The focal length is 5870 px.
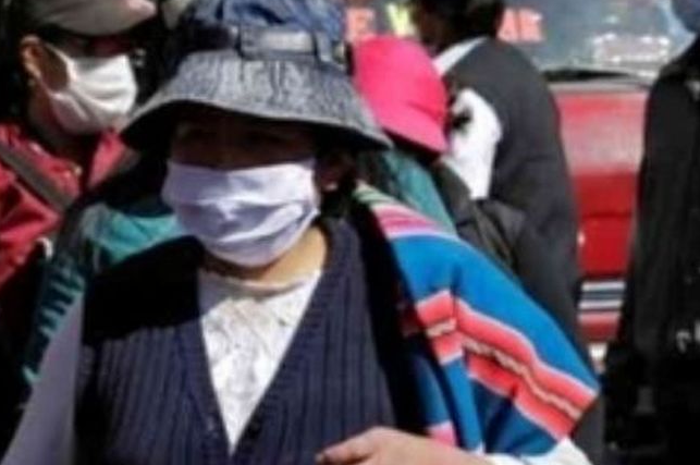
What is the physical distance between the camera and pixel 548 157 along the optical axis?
14.7 m

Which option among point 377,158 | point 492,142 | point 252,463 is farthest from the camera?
point 492,142

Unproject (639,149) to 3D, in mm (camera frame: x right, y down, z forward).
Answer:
(854, -244, 17320)

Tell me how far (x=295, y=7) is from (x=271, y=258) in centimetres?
30

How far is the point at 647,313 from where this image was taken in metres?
12.3

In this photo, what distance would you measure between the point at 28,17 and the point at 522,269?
1091 millimetres

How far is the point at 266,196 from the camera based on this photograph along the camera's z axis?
6755mm

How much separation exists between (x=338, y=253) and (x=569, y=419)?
346mm

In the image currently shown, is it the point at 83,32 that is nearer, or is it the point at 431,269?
the point at 431,269

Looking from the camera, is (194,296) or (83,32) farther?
(83,32)

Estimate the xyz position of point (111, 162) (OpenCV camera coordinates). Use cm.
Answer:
(-42, -12, 1044)

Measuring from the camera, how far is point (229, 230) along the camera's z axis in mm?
6790

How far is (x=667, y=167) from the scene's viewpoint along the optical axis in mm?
12336

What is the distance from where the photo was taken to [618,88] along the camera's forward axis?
1769 cm

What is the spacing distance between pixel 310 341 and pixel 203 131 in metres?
0.31

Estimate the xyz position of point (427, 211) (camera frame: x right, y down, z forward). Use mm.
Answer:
(110, -29, 8350)

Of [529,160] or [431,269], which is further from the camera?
[529,160]

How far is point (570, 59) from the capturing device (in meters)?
17.9

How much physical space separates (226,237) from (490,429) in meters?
0.38

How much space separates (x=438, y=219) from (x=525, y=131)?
21.4ft

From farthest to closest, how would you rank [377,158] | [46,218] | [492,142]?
[492,142], [46,218], [377,158]

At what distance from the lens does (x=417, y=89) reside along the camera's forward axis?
9367 mm

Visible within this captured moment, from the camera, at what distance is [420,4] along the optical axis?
15.4m
